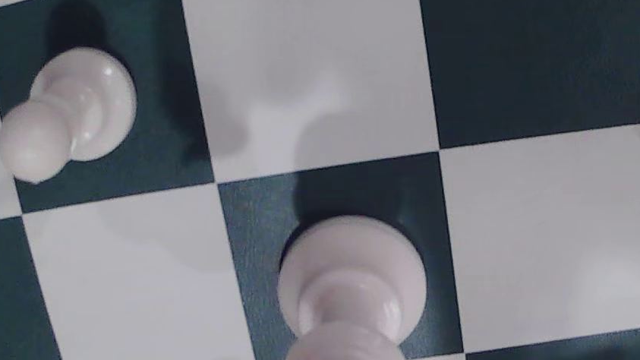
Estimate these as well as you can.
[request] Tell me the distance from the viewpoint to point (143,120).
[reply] ~15.4 cm.
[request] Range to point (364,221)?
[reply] ~15.3 cm.
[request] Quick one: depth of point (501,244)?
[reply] ~15.6 cm.
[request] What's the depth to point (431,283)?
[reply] ~15.9 cm.
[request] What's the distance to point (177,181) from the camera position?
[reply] ~15.7 cm.
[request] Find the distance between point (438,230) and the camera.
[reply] ~15.6 cm.
